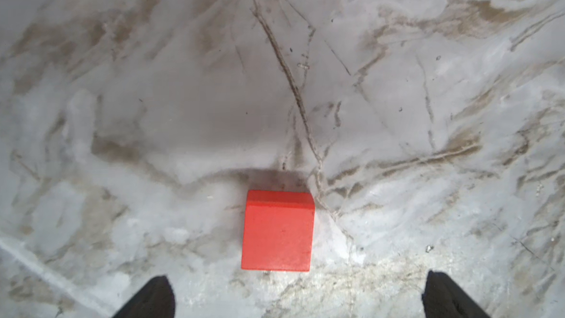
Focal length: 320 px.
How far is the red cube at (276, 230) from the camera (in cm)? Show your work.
True size ≈ 3.0 cm
Edge pixels: (244, 228), (313, 233)
Apparent size = √((313 - 244)² + (233 - 228)²) = 69 px
Depth = focal length · true size / apparent size = 320 · 3.0 / 69 = 13.9 cm
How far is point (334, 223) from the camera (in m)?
0.16
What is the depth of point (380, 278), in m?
0.16
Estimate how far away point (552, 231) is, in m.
0.17
